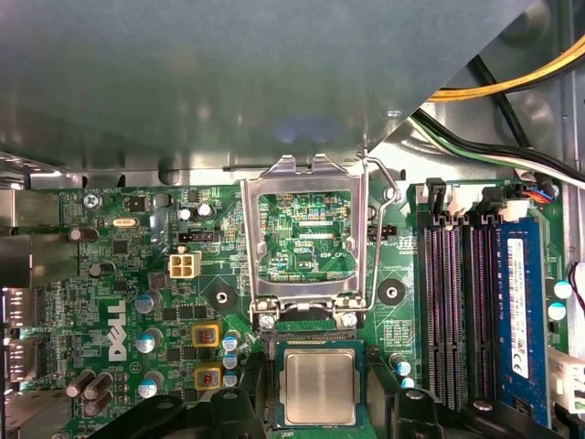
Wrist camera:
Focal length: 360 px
<question>If you stretched a string from the motherboard near 119,265 straight to the blue memory module near 515,302, how long would it be?</question>
<answer>16.7 centimetres</answer>
<question>Pixel 308,236 — depth?</question>
<answer>16.2 centimetres</answer>
<question>What depth would a depth sensor at the camera report for the motherboard near 119,265?</question>
<answer>15.9 centimetres</answer>
<question>Would you say the cpu near 317,385 or pixel 542,266 is farther from the camera?</question>
<answer>the cpu near 317,385</answer>
<question>Which one's nearer, pixel 289,422 or pixel 115,73?</question>
<answer>pixel 115,73</answer>
<question>Work out how far the blue memory module near 515,302 is from the camera's viewpoint.</question>
<answer>14.3 centimetres</answer>
<question>depth of pixel 551,357</question>
<answer>14.8 centimetres</answer>
